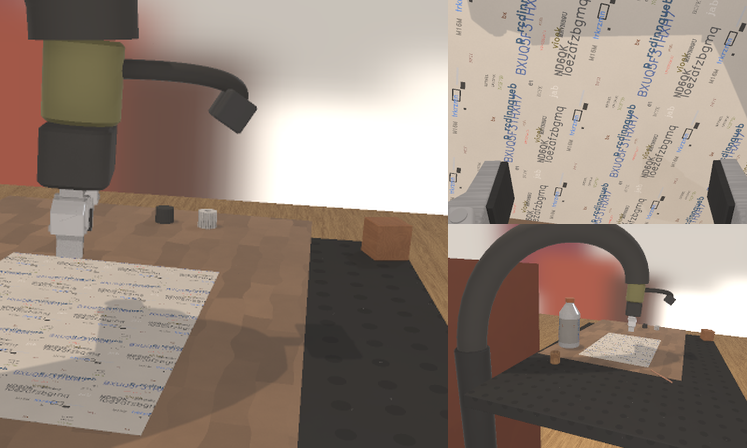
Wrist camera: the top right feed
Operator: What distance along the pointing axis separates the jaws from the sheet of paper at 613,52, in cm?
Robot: 6.7
